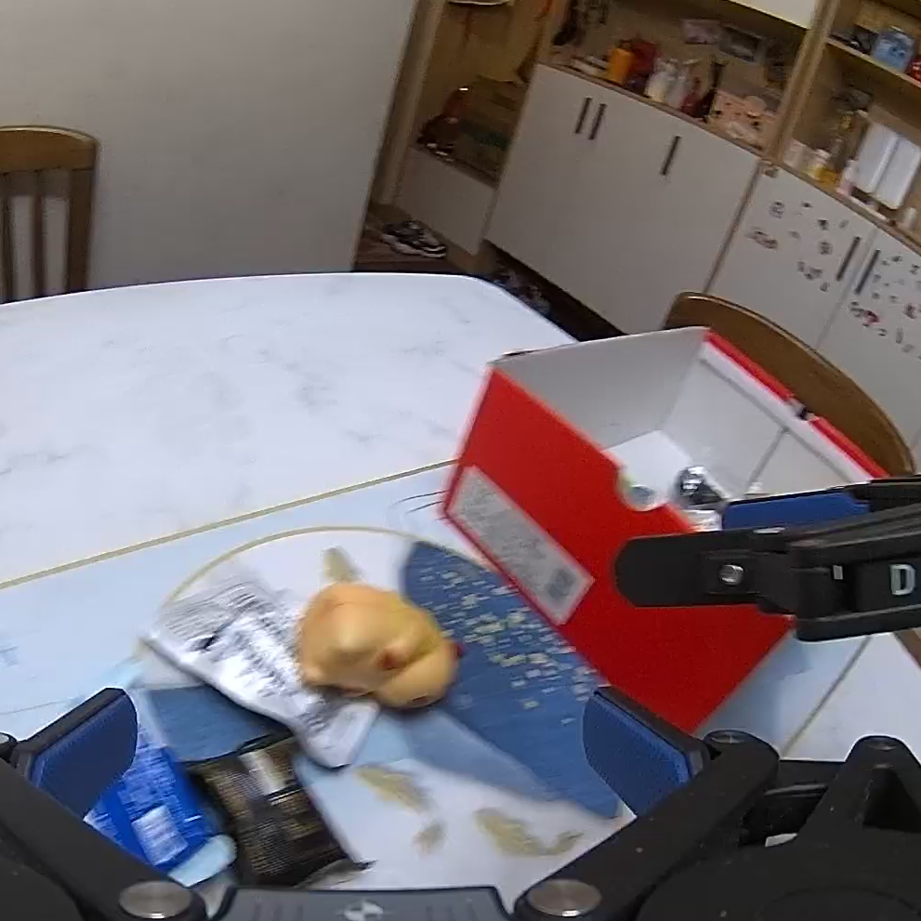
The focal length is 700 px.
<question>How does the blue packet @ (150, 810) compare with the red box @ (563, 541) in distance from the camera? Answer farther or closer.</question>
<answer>Closer.</answer>
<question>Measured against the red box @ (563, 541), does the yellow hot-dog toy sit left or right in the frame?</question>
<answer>Left.</answer>
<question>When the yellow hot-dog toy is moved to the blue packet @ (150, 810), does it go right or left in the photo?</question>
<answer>Left.</answer>
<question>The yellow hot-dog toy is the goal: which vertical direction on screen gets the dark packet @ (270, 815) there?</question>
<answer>Up.</answer>
